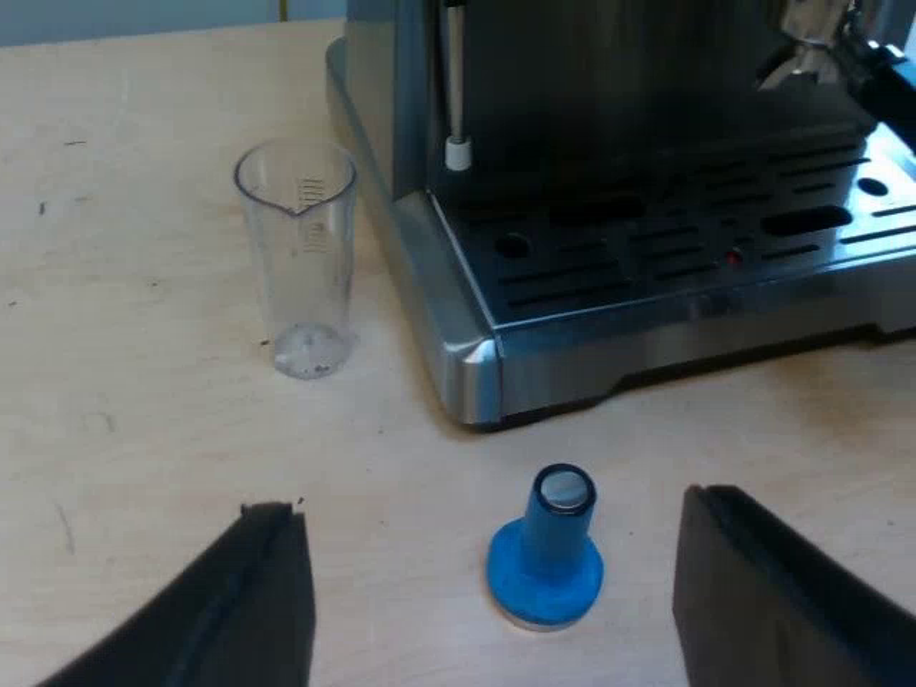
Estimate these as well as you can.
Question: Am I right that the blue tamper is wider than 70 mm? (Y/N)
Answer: N

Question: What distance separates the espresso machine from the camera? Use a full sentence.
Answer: Along the camera's viewing axis, the espresso machine is 427 mm out.

